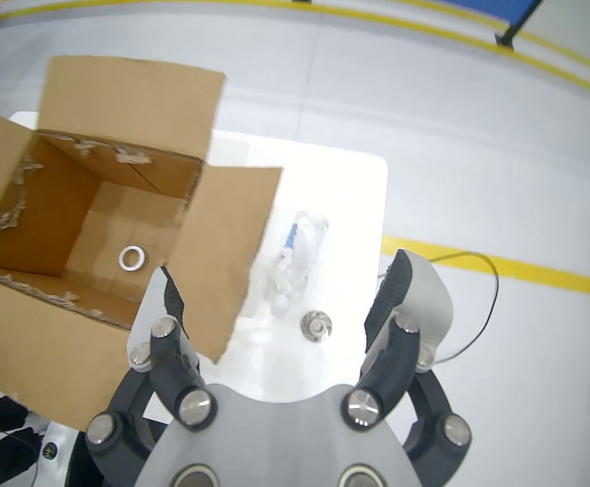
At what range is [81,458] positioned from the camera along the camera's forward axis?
56.4 cm

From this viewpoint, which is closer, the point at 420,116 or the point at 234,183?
the point at 234,183

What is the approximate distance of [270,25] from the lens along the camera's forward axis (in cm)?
148.4

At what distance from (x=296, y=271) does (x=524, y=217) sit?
4.607 ft

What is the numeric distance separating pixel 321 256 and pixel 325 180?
168mm

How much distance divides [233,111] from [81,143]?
1.093 metres

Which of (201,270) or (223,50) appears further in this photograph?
(223,50)

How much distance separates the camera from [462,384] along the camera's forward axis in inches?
35.61

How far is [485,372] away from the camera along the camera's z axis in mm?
918

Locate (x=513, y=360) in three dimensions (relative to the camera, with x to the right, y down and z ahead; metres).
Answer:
(0.953, 0.512, 0.930)

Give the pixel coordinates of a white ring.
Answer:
(133,259)

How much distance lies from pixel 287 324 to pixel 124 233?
0.369 metres

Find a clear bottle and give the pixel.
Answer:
(298, 256)

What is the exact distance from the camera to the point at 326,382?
38.8 centimetres

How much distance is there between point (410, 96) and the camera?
4.301 feet

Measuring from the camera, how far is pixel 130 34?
1466 millimetres

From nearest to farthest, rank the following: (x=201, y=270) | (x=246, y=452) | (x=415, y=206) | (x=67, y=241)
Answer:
1. (x=246, y=452)
2. (x=201, y=270)
3. (x=67, y=241)
4. (x=415, y=206)

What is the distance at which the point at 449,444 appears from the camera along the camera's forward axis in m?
0.064

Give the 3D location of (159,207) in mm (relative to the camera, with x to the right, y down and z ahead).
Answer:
(-276, -71, 456)
